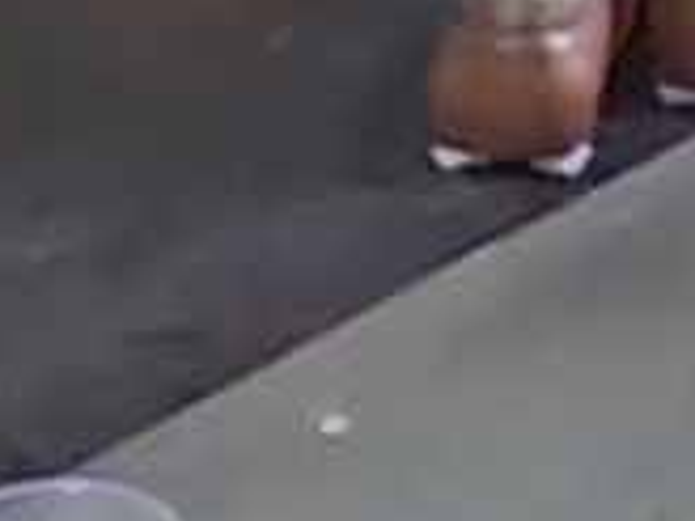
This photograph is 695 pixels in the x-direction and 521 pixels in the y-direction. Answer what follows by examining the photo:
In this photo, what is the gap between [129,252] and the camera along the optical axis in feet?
3.29

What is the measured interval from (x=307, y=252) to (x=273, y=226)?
0.03 meters

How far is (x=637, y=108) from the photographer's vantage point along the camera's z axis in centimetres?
118.1

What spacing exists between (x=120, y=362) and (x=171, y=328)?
0.04 meters

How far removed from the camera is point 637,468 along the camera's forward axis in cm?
71.6

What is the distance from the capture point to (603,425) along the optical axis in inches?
29.54

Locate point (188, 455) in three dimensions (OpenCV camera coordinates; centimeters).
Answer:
(-5.0, 6.1, 74.9)

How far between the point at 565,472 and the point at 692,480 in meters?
0.04

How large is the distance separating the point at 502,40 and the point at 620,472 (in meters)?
0.39

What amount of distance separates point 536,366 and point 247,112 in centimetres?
46.0

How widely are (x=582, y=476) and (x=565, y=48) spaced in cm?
40.1

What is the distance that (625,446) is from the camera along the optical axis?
0.73 m

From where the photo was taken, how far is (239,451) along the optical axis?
0.75 metres

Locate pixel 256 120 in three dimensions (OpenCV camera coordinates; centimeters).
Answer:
(-4.6, -7.0, 120.2)

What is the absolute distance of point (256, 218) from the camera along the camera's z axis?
3.493ft

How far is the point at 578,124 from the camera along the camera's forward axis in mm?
1083

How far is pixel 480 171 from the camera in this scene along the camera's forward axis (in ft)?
3.54

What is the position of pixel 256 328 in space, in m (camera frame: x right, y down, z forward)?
(-0.036, 0.026, 0.936)
